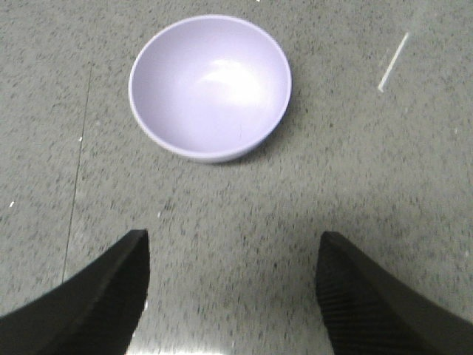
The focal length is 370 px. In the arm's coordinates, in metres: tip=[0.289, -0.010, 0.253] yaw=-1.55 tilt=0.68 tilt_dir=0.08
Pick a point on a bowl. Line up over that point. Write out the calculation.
Bowl: pixel (209, 85)
Spot straight below the gripper: (241, 273)
Gap right in the image ≈ -0.030 m
Gap up in the image ≈ 0.172 m
Image right, in the arm's axes = (cos(yaw), sin(yaw)) = (cos(-1.55), sin(-1.55)) = (0.021, -1.000)
Image up, in the arm's axes = (-sin(yaw), cos(yaw)) = (1.000, 0.021)
Move = gap right * image right + gap up * image up = -0.030 * (0.021, -1.000) + 0.172 * (1.000, 0.021) = (0.171, 0.034) m
Target = tip + move = (0.289, -0.010) + (0.171, 0.034) = (0.460, 0.024) m
Length of the move = sqrt(0.171^2 + 0.034^2) = 0.174 m
Lined up to begin with (within 0.02 m)? 0.174 >= 0.02, so no
